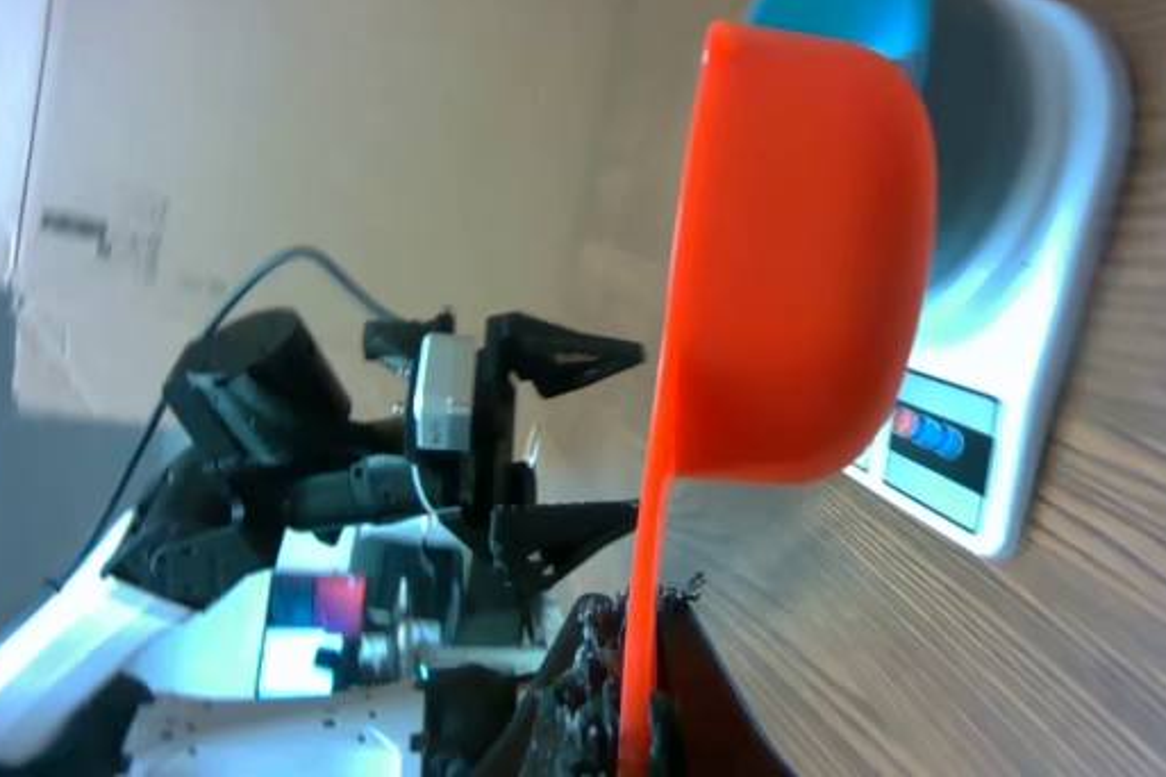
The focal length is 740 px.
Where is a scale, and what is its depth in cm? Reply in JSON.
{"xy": [946, 466], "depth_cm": 30.2}
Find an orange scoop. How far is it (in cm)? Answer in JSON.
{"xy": [805, 210], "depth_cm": 9.4}
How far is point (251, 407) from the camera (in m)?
0.35
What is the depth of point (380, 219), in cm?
95.0
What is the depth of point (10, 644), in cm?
42.6
